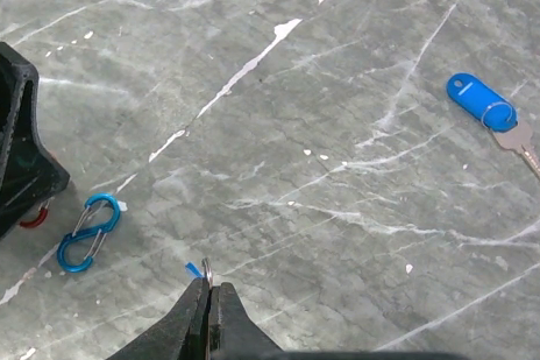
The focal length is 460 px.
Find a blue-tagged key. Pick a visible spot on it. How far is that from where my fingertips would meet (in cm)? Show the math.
Where the fingertips would meet: at (221, 286), depth ~ 14.9 cm
Blue-tagged key: at (471, 94), depth ~ 28.8 cm
Ahead = object depth - fingertip depth = 28.8 - 14.9 = 13.9 cm
Right of the fingertips ~ 15.6 cm
Down from the fingertips ~ -10.5 cm
Distance = sqrt(ahead**2 + right**2 + down**2) = sqrt(13.9**2 + 15.6**2 + (-10.5)**2) = 23.4 cm
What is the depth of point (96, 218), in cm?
28.3
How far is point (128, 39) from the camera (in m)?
0.316
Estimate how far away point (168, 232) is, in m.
0.280
